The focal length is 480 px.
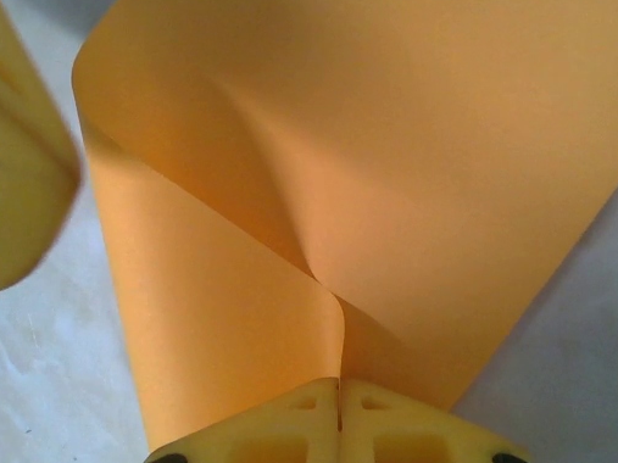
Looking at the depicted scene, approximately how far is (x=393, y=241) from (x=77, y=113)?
0.079 meters

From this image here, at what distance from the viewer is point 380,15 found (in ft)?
0.276

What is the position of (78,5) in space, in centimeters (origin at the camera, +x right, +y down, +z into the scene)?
(-5.3, -5.2, 11.2)

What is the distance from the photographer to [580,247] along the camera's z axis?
0.250 ft

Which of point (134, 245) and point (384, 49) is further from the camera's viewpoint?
point (134, 245)

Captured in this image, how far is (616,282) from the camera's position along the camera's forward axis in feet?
0.245

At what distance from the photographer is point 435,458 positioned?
7.0cm

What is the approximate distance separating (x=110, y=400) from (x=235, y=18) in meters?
0.092

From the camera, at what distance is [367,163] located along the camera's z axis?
0.286ft

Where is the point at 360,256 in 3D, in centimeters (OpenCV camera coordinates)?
(1.0, 0.5, 8.9)

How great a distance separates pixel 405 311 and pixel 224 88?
5.6 cm

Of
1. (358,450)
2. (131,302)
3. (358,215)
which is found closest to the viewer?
(358,450)

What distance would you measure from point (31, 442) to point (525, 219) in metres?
0.134

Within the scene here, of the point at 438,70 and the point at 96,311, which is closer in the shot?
the point at 438,70

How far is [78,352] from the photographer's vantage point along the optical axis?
0.397 feet

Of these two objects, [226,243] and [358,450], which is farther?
[226,243]

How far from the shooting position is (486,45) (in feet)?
0.258

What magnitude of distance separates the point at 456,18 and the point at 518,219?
3.6 centimetres

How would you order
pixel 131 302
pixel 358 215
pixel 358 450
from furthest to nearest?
pixel 131 302, pixel 358 215, pixel 358 450

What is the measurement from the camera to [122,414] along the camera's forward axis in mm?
117

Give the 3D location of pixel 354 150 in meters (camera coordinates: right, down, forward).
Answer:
(0.008, -0.015, 0.088)

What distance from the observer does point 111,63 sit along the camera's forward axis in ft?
0.351
